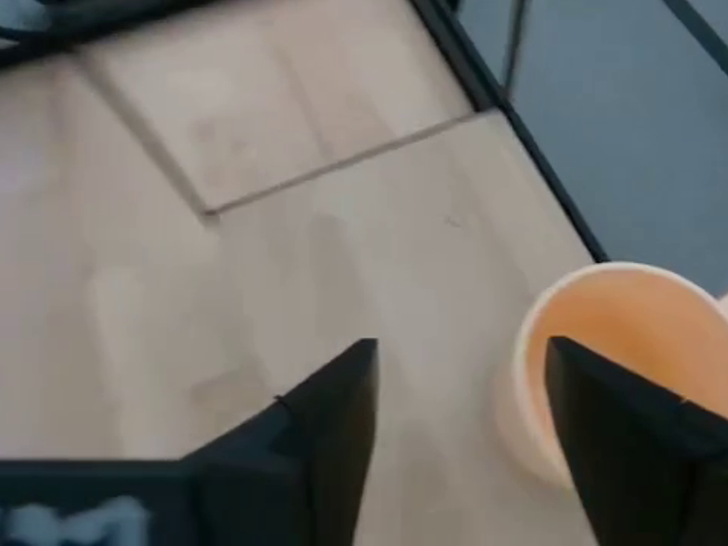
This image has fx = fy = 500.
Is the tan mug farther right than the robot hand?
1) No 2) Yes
2
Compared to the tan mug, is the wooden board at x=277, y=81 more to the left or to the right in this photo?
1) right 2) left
2
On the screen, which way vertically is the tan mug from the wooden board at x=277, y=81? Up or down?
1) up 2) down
2
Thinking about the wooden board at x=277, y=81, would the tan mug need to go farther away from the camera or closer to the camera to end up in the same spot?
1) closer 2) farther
2
